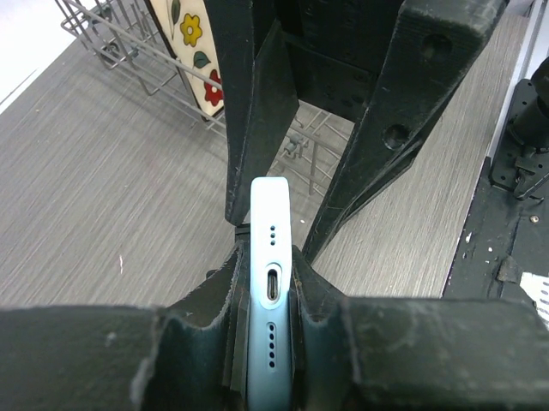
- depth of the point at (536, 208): 43.4 centimetres.
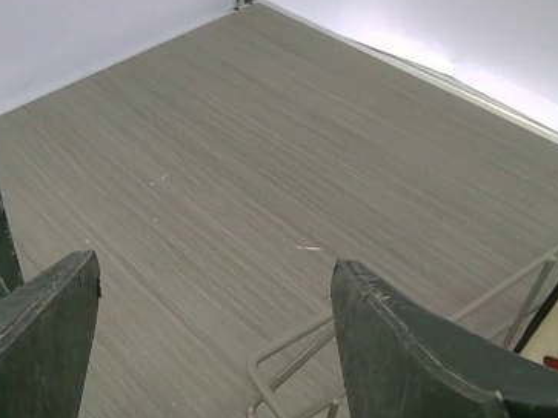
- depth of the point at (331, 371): 49.8 centimetres.
